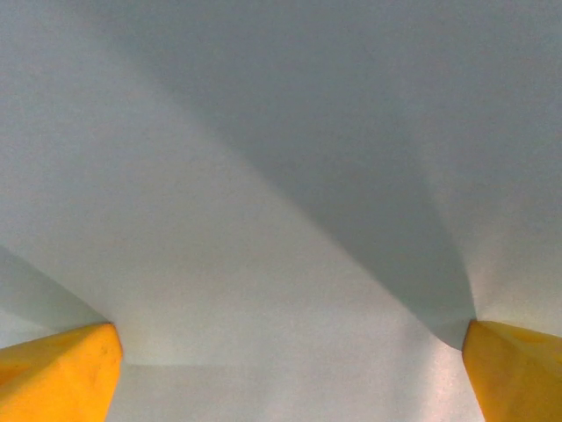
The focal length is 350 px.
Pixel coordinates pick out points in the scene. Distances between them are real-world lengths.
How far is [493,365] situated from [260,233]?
6.4 centimetres

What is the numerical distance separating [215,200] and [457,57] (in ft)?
0.18

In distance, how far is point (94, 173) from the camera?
72 millimetres

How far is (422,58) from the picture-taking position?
61mm

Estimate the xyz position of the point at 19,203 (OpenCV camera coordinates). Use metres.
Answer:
(-0.058, -0.002, 0.075)

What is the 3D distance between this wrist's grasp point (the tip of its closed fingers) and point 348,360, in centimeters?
1.7

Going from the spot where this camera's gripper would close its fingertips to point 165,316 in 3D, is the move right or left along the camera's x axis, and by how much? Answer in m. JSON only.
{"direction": "left", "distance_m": 0.032}

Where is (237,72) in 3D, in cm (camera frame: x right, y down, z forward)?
(-0.9, -2.5, 6.3)

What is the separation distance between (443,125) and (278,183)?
0.113ft

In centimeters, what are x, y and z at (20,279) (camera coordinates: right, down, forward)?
(-6.5, 1.7, 8.4)

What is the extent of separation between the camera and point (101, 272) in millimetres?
83

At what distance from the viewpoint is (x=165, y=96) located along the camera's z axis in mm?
65

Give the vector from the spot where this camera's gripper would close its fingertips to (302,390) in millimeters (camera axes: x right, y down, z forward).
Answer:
(4, 18, 8)

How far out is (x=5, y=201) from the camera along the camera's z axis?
0.07 meters

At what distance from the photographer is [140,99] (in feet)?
0.21

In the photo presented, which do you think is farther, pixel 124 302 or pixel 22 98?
pixel 124 302

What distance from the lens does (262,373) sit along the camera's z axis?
9.8 cm

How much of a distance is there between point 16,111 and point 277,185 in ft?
0.17

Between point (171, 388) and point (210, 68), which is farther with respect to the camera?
point (171, 388)

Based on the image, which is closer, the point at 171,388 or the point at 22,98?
the point at 22,98

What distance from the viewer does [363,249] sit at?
7.9 centimetres

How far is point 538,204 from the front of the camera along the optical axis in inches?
2.90

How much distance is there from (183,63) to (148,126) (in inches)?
0.55

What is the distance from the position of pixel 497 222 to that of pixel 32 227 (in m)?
0.10

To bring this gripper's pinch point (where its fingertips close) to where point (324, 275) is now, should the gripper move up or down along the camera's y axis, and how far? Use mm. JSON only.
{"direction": "up", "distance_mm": 20}
